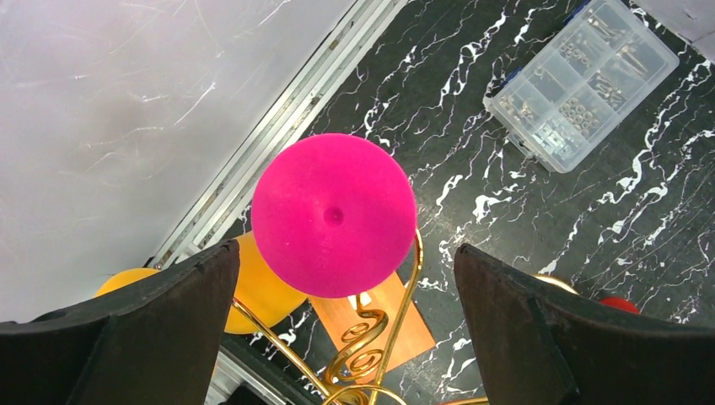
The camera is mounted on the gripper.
Estimate how far from the lens the spot at pixel (x=20, y=195) is. Measure in millimeters. Roughly is fine. Tell me briefly.
=> Around 257 mm.
Camera-to-spot at pixel (x=193, y=295) range (millimeters)? Roughly is fine. Tell me briefly.
=> I'd estimate 106 mm.
Please estimate how far the spot at pixel (x=125, y=132) lies from the spot at pixel (x=541, y=151). Measure in millimeters. Roughly is fine. Tell me briefly.
=> Around 466 mm.
distance from camera to the spot at pixel (x=441, y=110) (millimeters)? Roughly is fine. Tell me briefly.
=> Looks like 500 mm.
Tell me which of the spot at pixel (x=183, y=184) and the spot at pixel (x=571, y=297) sits nearer to the lens. Tell me briefly.
=> The spot at pixel (x=571, y=297) is nearer.
Give me the depth of the spot at pixel (x=541, y=151). Measure in millimeters. Roughly is fine. Tell me briefly.
=> Somewhere near 467 mm.
